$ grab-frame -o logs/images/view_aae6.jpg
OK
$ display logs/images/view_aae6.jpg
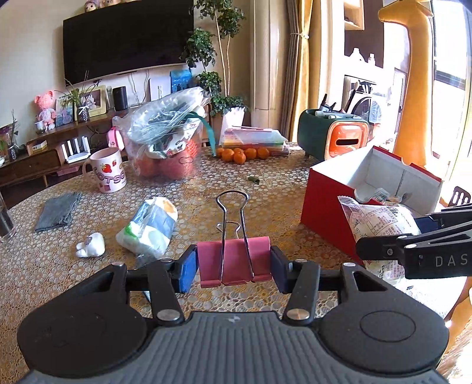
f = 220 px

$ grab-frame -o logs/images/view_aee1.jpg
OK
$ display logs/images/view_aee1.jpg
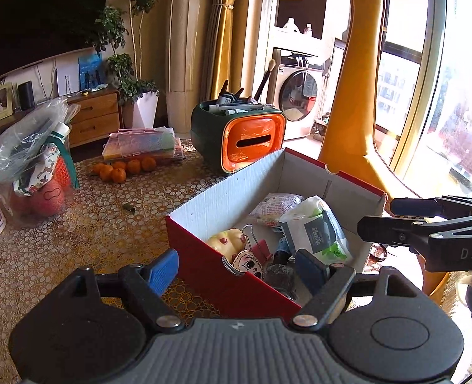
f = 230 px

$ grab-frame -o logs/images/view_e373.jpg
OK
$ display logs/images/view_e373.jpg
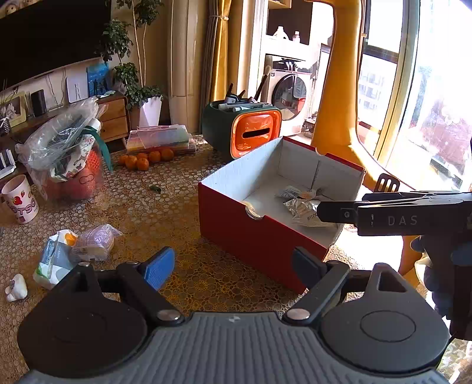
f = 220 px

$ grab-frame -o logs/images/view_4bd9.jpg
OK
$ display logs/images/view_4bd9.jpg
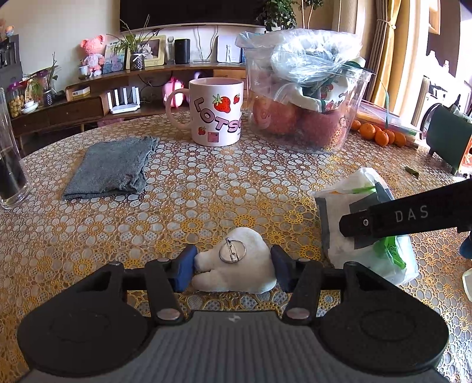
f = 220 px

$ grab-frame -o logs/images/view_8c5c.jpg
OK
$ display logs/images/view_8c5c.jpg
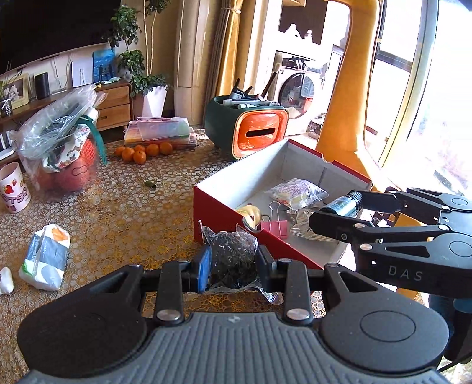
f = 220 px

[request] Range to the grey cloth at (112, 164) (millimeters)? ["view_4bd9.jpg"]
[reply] 258
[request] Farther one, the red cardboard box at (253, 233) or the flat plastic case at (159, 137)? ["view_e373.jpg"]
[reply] flat plastic case
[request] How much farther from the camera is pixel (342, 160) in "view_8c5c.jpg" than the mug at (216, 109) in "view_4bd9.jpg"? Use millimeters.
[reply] 445
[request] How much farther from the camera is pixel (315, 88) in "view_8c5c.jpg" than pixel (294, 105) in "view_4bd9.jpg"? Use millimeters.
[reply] 1658
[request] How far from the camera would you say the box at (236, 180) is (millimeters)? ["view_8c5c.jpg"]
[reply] 384
